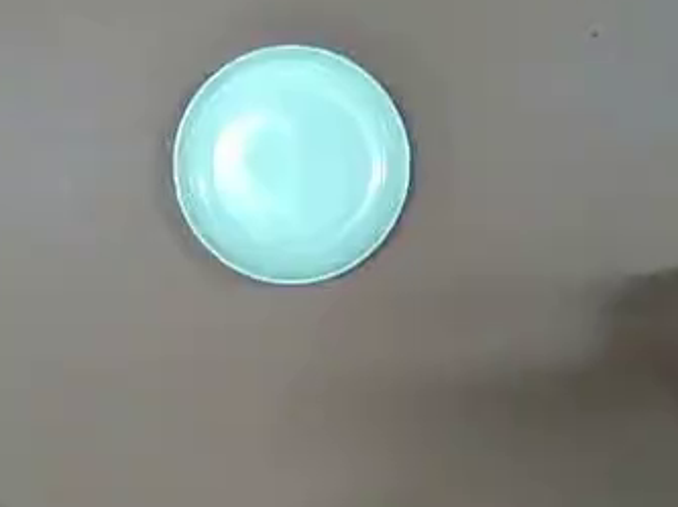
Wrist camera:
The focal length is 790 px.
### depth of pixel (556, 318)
Pixel (556, 318) appears at a camera distance of 28.4 inches.

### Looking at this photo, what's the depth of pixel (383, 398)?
Pixel (383, 398) sits 28.0 inches from the camera.

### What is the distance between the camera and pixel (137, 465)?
Pixel (137, 465) lies at roughly 27.4 inches from the camera.

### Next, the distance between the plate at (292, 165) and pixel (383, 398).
The plate at (292, 165) and pixel (383, 398) are 8.8 inches apart.

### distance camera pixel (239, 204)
The range from the camera to pixel (239, 204) is 26.6 inches.

